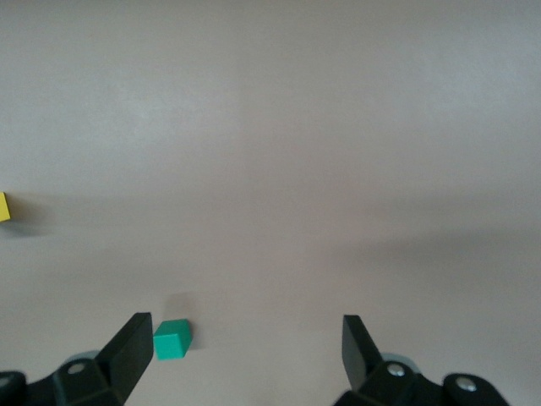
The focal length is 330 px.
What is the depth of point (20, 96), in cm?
54.4
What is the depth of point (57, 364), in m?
0.645
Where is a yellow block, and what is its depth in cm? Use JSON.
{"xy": [4, 213], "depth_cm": 57.6}
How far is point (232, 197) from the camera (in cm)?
56.2
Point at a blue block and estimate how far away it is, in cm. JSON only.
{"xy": [173, 334], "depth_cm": 56.8}
